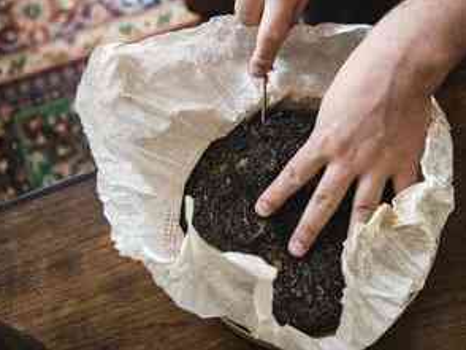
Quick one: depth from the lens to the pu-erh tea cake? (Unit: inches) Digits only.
33.3
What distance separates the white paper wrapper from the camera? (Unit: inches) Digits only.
35.7
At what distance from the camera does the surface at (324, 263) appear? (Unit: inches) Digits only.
32.9
